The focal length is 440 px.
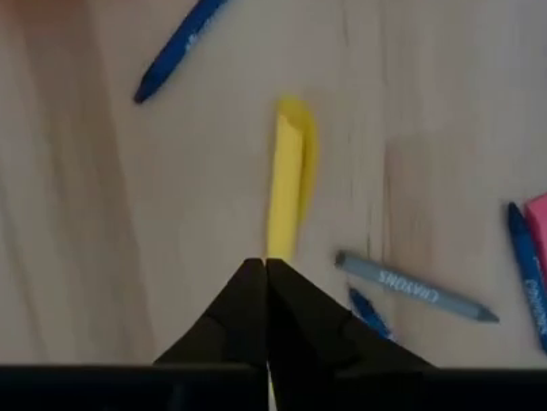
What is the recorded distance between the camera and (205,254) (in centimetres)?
18.6

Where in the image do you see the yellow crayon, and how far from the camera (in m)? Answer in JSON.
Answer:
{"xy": [289, 175], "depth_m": 0.181}

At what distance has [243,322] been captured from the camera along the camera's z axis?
0.234ft

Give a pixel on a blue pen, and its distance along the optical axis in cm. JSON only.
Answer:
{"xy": [194, 34], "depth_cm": 16.2}

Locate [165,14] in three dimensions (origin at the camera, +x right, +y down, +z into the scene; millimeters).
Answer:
(-40, -71, 161)

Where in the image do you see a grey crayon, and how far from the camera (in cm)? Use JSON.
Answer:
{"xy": [417, 286], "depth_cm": 20.4}

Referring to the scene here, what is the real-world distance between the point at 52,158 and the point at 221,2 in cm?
8.8

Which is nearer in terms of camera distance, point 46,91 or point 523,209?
point 46,91

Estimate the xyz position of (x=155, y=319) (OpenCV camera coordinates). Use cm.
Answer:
(-5.2, 5.0, 18.8)

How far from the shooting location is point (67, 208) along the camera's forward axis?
0.17 meters

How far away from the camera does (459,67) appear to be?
189 mm

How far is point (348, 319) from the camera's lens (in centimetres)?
7.5

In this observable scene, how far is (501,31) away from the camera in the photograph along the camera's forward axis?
0.19 meters

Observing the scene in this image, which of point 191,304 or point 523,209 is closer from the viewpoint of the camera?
point 191,304

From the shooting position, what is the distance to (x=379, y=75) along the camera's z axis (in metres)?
0.18

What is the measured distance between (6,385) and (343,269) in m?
0.17

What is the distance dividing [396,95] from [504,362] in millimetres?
147

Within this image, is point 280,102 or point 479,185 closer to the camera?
point 280,102

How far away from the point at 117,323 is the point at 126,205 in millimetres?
53

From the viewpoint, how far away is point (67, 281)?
0.18m
